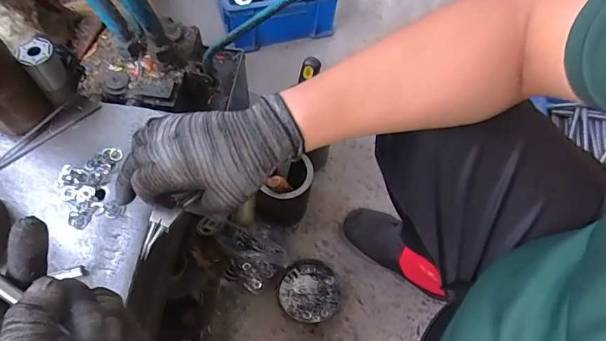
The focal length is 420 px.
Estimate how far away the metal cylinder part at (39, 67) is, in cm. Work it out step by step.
Opposite edges: (25, 42), (63, 87)
Real size ≈ 6.7 cm
Size in the image = sqrt((63 - 25)^2 + (87 - 42)^2) = 59 px
Depth = focal length * real size / size in the image = 420 * 6.7 / 59 = 47.7 cm
